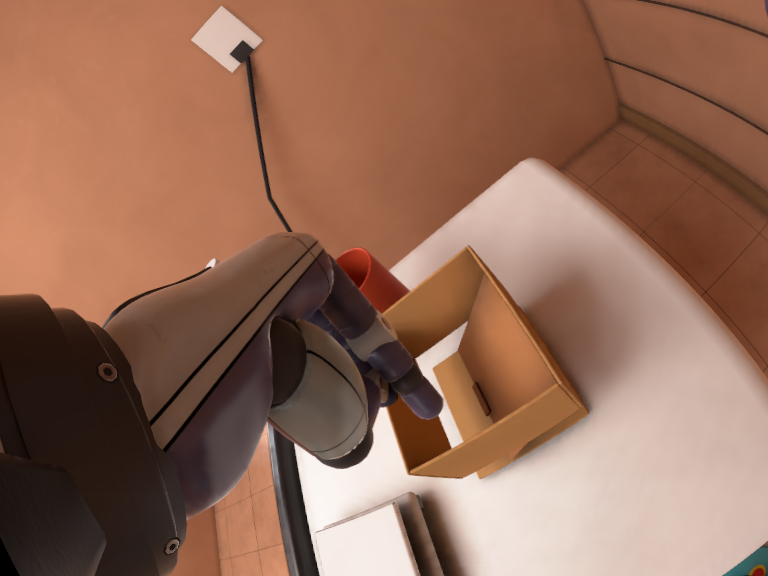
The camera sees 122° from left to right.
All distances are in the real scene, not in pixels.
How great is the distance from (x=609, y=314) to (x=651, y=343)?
0.06 m

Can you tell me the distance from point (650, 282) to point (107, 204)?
1521 millimetres

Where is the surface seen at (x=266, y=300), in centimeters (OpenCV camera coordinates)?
(-2.8, 0.3, 8.3)

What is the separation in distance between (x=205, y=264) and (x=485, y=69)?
1316 millimetres

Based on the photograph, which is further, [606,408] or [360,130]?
[360,130]

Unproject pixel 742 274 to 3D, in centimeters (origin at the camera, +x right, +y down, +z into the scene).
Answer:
(119.3, -4.5, 77.1)

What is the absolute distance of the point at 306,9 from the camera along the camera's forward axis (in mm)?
835

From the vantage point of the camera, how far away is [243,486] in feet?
6.13

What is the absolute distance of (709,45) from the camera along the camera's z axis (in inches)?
22.63

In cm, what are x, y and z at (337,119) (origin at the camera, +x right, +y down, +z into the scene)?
(-15.6, -56.6, 111.2)

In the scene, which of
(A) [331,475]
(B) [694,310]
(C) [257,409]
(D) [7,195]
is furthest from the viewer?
(D) [7,195]

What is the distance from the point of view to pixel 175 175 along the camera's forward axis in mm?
1065

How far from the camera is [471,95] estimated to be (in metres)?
1.16

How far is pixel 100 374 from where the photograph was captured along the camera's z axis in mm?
41

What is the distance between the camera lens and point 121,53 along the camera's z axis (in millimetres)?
729

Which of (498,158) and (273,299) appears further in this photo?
(498,158)

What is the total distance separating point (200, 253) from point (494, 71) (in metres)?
1.32

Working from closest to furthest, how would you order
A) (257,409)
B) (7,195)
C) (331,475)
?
(257,409) < (331,475) < (7,195)

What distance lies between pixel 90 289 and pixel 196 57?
1.09 metres

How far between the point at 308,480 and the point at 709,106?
156.7 centimetres

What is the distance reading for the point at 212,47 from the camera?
2.715 feet

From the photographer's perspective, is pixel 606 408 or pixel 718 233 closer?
pixel 606 408

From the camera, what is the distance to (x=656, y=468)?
0.23m
